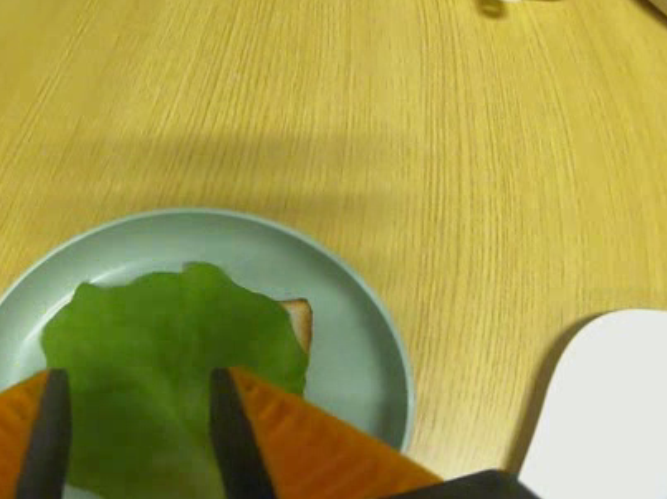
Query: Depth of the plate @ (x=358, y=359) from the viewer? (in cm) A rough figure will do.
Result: Around 24 centimetres.
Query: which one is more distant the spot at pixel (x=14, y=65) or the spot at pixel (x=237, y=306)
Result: The spot at pixel (x=14, y=65).
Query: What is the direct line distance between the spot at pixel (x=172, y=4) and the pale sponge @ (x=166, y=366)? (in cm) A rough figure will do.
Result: I don't see any pale sponge in this image.
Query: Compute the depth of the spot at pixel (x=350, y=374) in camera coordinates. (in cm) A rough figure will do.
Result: Around 24 centimetres.
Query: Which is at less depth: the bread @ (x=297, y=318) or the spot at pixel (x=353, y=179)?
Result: The bread @ (x=297, y=318).
